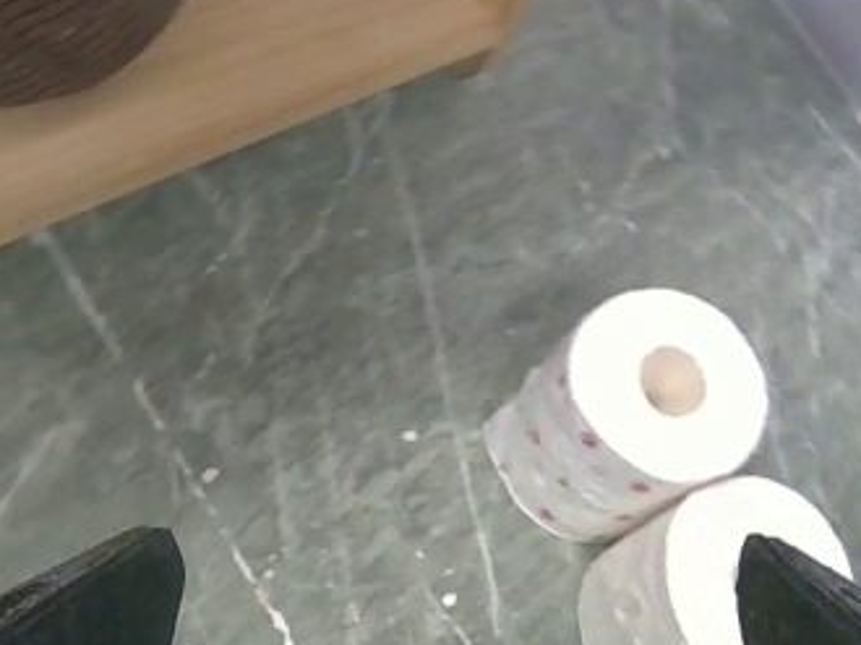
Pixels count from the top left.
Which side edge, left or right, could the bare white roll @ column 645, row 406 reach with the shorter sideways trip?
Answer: right
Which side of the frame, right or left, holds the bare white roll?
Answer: right
